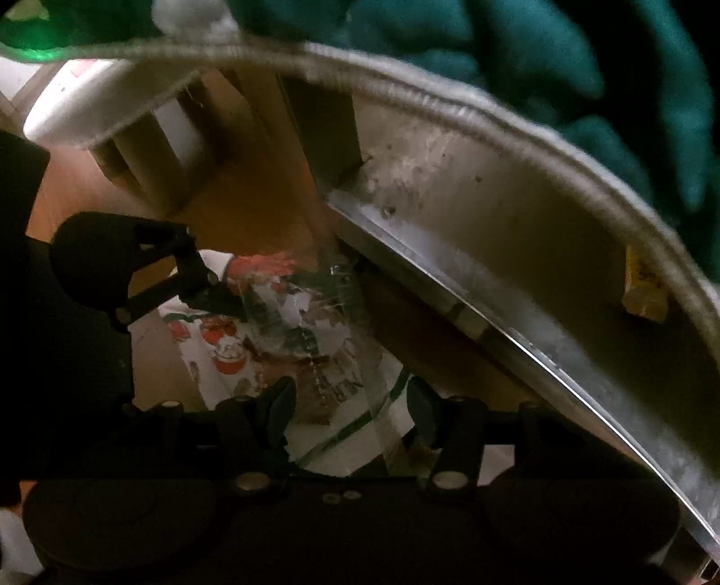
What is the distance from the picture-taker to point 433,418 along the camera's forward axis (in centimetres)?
9.4

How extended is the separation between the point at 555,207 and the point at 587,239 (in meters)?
0.024

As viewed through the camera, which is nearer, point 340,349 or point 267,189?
point 340,349

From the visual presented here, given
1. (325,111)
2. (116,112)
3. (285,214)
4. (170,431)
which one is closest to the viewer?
(170,431)

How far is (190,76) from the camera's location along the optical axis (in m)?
0.202

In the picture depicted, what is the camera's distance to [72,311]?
0.304 feet

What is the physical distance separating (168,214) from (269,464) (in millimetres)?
340

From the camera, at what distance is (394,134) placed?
0.543ft

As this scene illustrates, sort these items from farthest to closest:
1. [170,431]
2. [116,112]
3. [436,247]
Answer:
[116,112] → [436,247] → [170,431]

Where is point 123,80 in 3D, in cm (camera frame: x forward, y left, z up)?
(16.3, 17.1, 17.0)

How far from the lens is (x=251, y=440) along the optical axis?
0.072 metres

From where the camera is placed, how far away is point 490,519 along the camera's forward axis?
4.4 centimetres

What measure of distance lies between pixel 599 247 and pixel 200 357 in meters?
0.247

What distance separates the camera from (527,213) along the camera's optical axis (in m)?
0.147

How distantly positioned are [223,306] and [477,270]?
0.469 feet

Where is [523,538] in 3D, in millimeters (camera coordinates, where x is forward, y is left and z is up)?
(38, -27, -36)

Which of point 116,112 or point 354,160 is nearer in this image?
point 354,160

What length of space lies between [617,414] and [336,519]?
148mm

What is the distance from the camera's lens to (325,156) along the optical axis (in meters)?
0.143

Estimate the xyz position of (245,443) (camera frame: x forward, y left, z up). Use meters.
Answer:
(0.070, 0.025, -0.032)

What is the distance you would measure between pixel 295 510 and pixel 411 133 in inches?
7.02

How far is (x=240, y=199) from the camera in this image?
312 mm
